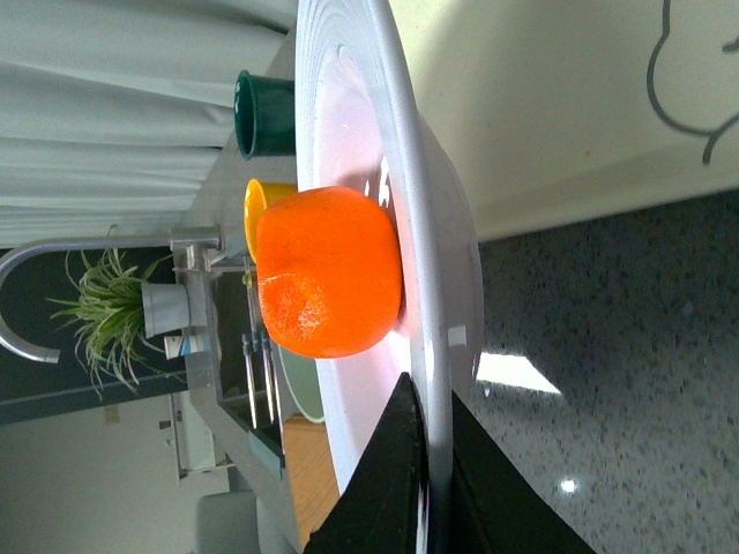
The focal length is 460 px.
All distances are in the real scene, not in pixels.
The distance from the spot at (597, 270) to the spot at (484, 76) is 11 centimetres.
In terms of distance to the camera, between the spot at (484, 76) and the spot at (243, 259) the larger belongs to the spot at (243, 259).
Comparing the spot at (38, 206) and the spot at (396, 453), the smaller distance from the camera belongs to the spot at (396, 453).
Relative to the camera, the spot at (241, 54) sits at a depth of 52 centimetres.
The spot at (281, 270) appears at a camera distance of 14 centimetres.
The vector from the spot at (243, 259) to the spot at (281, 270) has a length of 69 centimetres.
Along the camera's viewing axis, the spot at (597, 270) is 19 centimetres out.
